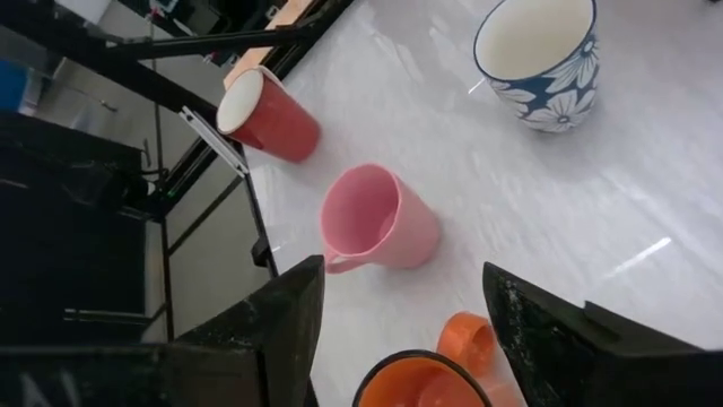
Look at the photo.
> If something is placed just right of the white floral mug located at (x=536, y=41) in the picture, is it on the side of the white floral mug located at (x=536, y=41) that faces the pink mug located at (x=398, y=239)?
no
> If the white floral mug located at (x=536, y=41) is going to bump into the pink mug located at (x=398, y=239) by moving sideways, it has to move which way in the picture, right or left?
left
